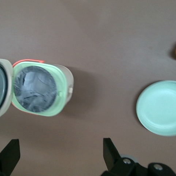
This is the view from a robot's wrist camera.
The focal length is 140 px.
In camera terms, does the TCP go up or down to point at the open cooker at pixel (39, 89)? up
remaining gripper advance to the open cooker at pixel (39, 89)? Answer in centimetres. 25.2 cm
